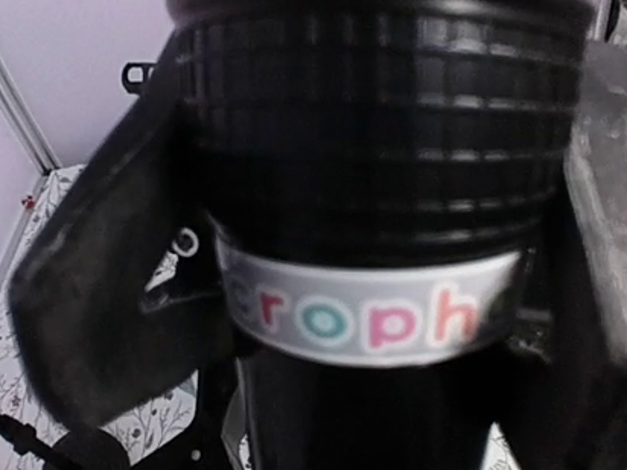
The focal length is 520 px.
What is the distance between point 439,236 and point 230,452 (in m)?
0.153

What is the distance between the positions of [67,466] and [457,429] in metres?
0.522

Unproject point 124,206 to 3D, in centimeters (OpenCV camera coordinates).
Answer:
(-2.0, -0.3, 5.3)

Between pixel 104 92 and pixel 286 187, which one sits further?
pixel 104 92

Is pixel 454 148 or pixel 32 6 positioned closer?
pixel 454 148

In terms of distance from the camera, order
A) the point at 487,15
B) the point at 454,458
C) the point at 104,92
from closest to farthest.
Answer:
the point at 487,15 < the point at 454,458 < the point at 104,92

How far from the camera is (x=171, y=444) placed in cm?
17.3

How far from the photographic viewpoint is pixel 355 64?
41mm

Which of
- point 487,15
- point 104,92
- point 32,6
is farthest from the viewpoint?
point 104,92

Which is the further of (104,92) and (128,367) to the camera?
(104,92)

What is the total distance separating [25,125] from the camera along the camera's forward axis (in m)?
0.848

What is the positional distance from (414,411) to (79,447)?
1.822ft

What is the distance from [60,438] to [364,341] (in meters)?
0.603

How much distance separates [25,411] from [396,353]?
657 millimetres

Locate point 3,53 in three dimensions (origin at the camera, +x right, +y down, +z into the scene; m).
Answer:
(-0.542, -0.314, 0.761)

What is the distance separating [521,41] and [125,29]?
837mm

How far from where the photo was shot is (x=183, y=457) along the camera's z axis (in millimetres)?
170

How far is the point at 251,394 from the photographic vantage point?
64 millimetres

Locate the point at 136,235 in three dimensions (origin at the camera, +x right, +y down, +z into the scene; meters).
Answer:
(-0.020, 0.000, 0.056)

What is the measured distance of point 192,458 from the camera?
17.0 centimetres

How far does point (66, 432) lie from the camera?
528 millimetres

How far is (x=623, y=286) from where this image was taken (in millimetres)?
37

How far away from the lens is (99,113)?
86.2cm
